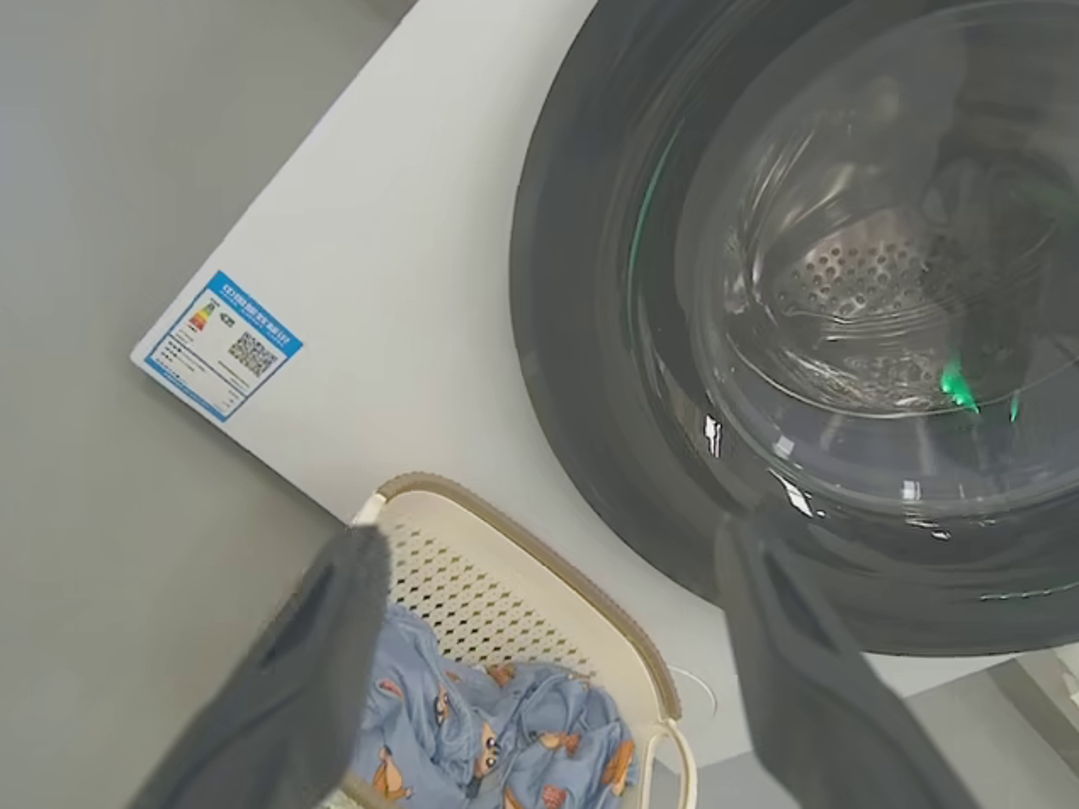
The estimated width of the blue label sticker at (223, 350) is seven centimetres.
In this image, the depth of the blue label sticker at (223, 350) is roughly fifty-four centimetres.
